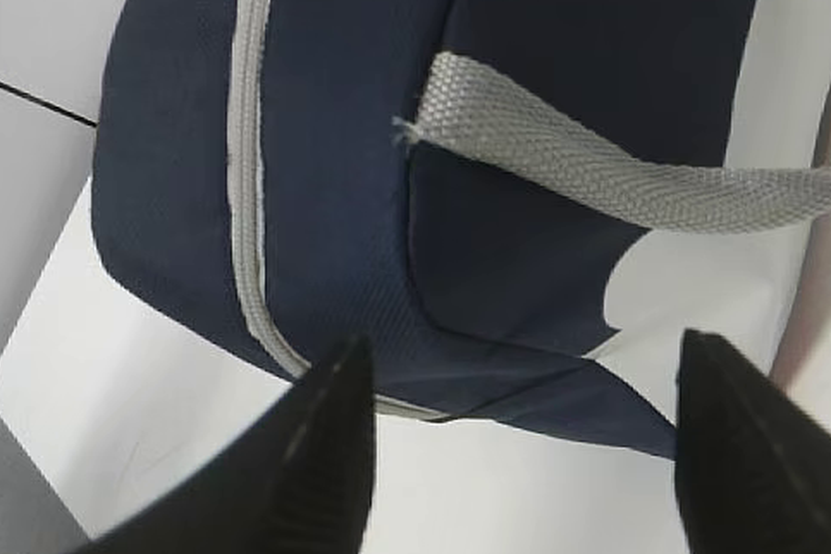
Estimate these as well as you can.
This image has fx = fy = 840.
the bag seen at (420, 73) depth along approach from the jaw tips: 5.4 centimeters
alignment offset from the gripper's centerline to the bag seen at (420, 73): left 1.8 centimeters and up 3.3 centimeters
